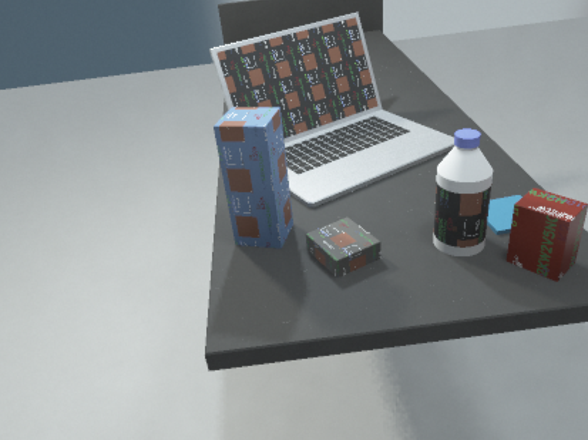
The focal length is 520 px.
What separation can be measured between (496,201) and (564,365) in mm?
1142

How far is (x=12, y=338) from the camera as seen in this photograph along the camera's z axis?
201.8 cm

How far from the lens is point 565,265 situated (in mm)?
647

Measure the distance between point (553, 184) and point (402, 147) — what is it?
193.5 cm

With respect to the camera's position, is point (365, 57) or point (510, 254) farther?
point (365, 57)

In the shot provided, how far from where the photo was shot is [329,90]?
1.07m

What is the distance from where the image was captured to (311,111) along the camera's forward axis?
1.06 m

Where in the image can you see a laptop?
(325,107)

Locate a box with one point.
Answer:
[343,247]

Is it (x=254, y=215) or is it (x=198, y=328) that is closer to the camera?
(x=254, y=215)

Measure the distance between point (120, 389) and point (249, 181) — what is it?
1.32 metres

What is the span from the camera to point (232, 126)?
0.67 meters

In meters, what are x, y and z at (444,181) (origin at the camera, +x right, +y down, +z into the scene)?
(0.190, -0.049, 0.662)

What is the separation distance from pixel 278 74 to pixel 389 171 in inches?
11.89

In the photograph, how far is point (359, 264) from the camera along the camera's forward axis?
70.0 cm

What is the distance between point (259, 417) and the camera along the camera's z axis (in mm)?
1615

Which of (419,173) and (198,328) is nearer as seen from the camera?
(419,173)

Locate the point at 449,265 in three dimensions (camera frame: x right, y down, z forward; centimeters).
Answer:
(20.3, 5.9, 69.2)

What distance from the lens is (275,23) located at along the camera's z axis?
172.9cm
